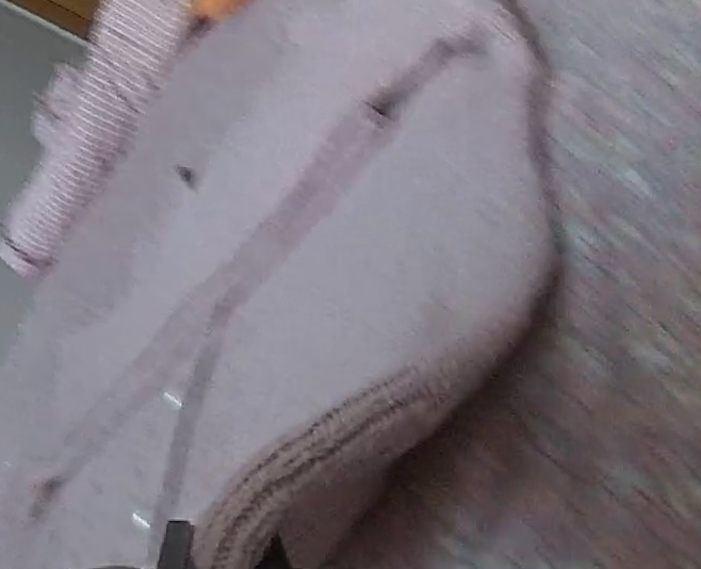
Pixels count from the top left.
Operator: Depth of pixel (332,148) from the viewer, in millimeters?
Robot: 360 millimeters
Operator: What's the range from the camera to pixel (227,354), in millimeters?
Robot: 360 millimeters
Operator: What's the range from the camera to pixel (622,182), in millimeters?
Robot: 189 millimeters
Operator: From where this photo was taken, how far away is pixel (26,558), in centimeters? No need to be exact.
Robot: 51 centimeters
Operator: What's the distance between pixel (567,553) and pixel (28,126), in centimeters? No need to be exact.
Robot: 346 centimeters
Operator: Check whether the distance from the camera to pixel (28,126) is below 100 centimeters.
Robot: no
